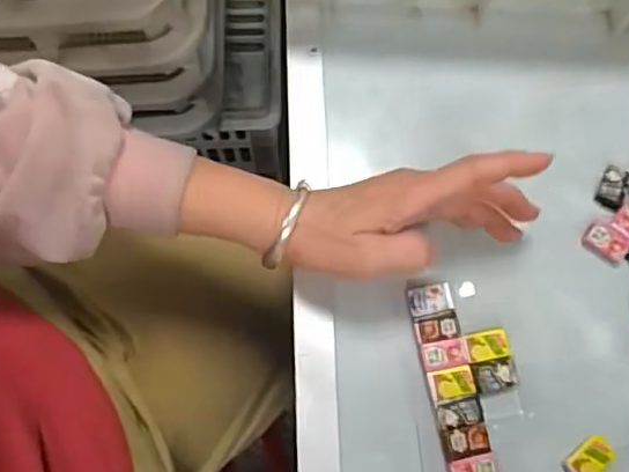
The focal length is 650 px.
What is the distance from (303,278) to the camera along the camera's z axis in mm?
400

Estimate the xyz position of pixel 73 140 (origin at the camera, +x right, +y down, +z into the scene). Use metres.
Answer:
(-0.121, -0.048, 0.328)

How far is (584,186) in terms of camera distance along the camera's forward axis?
16.66 inches

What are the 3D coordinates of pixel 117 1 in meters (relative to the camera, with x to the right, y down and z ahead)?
(-0.135, -0.161, 0.447)

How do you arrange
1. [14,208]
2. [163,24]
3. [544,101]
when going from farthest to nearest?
[163,24] → [544,101] → [14,208]

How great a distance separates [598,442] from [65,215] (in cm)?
31.9

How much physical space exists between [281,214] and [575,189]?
0.649 feet

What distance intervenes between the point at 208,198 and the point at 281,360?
0.662 ft

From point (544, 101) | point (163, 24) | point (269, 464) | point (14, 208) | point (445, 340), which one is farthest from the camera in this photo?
point (269, 464)

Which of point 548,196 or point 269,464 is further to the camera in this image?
point 269,464

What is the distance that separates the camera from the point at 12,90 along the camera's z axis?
1.075ft

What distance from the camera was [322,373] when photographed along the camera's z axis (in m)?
0.389

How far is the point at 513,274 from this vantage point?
1.334 ft

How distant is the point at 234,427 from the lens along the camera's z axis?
1.624 ft

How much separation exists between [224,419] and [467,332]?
0.656 ft

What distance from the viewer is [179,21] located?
0.505m

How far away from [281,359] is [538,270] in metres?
0.216

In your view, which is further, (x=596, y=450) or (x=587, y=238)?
(x=587, y=238)

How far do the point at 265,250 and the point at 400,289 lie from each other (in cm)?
8.6

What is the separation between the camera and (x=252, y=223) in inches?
14.44

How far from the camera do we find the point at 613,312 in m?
0.400

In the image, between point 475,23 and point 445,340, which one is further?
point 475,23

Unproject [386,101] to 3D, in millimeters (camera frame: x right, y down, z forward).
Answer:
(50, -93, 447)
